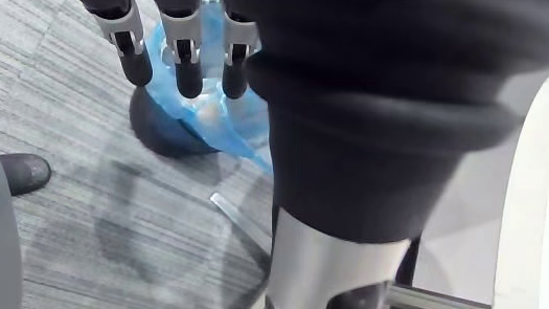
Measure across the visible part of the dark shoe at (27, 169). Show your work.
Real span: about 6.1 cm
Edge pixels: (22, 154), (34, 191)
Span in pixels = sqrt((34 - 22)^2 + (191 - 154)^2) = 39 px
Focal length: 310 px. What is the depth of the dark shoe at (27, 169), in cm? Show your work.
Distance from the camera = focal length * real span / span in pixels = 310 * 6.1 / 39 = 48.5 cm
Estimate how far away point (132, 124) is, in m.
0.600
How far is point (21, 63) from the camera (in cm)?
51.7
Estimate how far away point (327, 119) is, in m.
0.060
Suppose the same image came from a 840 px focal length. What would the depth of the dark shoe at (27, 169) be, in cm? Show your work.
Distance from the camera = focal length * real span / span in pixels = 840 * 6.1 / 39 = 131.4 cm
